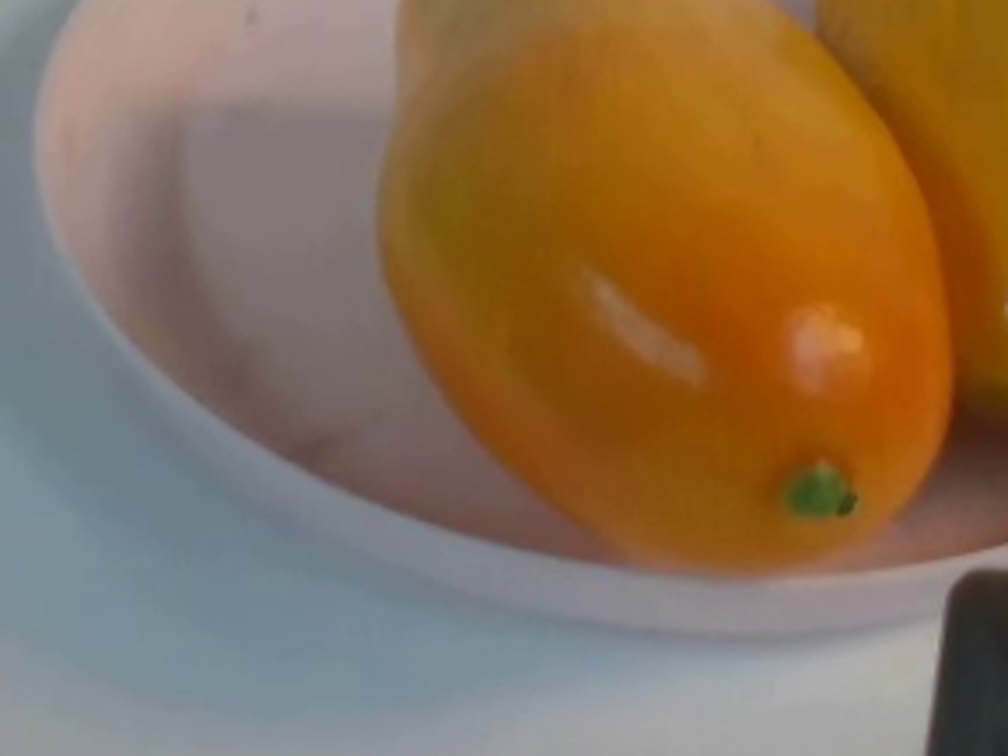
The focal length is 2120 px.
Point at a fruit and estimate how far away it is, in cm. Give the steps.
Position in the image: (659, 239)
Endpoints: (383, 239), (932, 239)
Size in the image = 932 − 383 = 549 px
True size ≈ 6.4 cm
Distance = focal length × true size ÷ size in the image = 2120 × 6.4 ÷ 549 = 24.7 cm
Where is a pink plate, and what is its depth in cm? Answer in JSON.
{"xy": [215, 96], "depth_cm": 34.2}
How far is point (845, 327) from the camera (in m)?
0.228
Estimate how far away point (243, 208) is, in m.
0.324
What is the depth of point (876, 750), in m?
0.253
